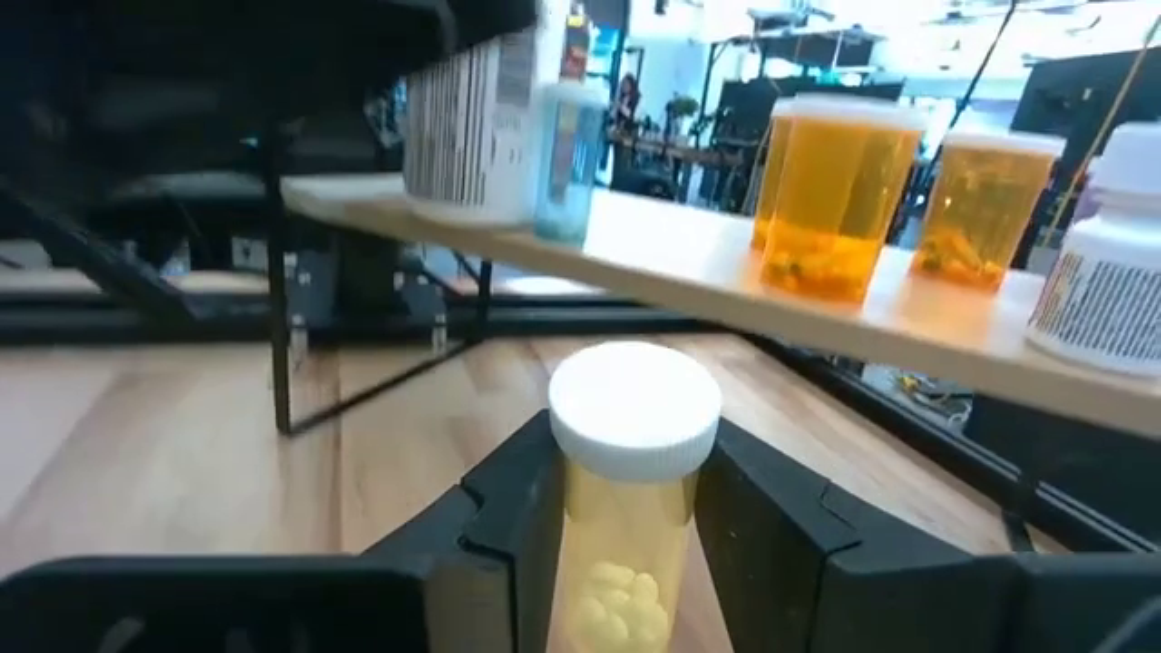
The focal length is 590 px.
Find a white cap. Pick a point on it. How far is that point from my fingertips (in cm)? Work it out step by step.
Where the fingertips would meet: at (633, 427), depth ≈ 10.9 cm
White cap: at (635, 396), depth ≈ 9.1 cm
Ahead = object depth - fingertip depth = 9.1 - 10.9 = -1.8 cm
Right of the fingertips ≈ -0.1 cm
Down from the fingertips ≈ -0.8 cm
Straight-line distance = √(ahead² + right² + down²) = √((-1.8)² + (-0.1)² + (-0.8)²) = 2.0 cm
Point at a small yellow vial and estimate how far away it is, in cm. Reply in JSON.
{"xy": [998, 164], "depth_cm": 25.0}
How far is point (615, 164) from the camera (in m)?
5.356
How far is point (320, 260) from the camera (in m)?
0.515
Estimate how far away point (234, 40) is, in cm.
11.3
